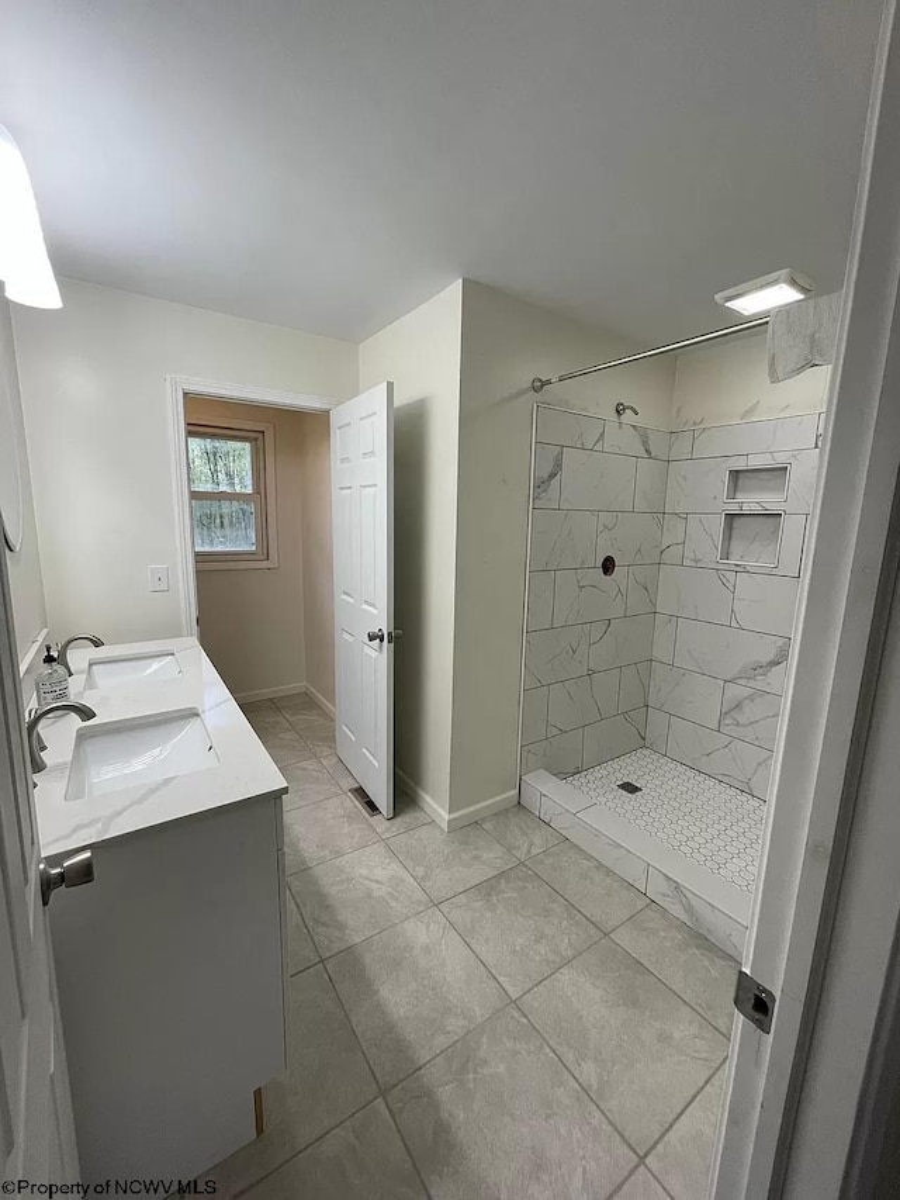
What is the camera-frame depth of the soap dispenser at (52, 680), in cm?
150.5
